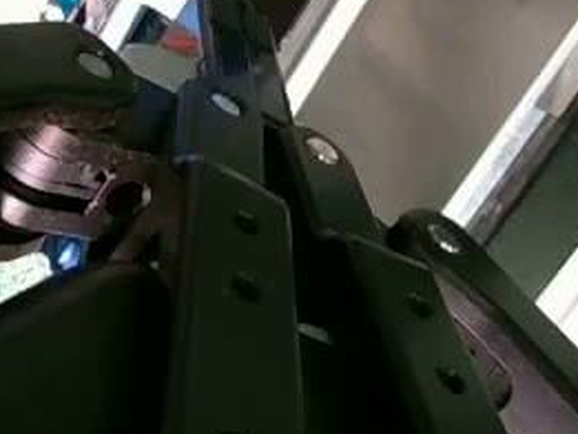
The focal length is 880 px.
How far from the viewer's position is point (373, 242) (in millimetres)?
109

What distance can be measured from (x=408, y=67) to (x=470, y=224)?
0.101m

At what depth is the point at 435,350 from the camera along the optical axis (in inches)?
3.70

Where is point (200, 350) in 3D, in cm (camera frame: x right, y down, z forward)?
(-0.8, 1.1, 7.7)

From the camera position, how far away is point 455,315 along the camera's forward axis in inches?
4.74

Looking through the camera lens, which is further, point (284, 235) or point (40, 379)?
point (284, 235)

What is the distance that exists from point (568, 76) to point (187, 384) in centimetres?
13.2

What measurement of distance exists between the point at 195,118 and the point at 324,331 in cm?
3.4

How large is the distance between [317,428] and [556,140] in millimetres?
112

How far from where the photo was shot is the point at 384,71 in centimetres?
29.5

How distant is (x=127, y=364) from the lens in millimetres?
81

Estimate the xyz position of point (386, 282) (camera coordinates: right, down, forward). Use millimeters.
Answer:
(11, 7, 101)

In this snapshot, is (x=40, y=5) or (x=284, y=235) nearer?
(x=284, y=235)

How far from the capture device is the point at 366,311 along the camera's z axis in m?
0.097

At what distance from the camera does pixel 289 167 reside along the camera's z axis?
12.3 cm

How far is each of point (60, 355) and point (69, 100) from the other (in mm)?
37

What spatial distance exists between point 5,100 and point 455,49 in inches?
7.23

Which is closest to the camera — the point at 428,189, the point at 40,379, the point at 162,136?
the point at 40,379

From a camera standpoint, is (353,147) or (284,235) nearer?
(284,235)

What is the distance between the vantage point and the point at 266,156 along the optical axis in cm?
12.8

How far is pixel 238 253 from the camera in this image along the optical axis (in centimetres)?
9.1

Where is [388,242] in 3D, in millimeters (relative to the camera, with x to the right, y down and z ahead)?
(14, 3, 127)

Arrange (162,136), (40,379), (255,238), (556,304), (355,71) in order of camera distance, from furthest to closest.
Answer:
(556,304) > (355,71) > (162,136) > (255,238) > (40,379)
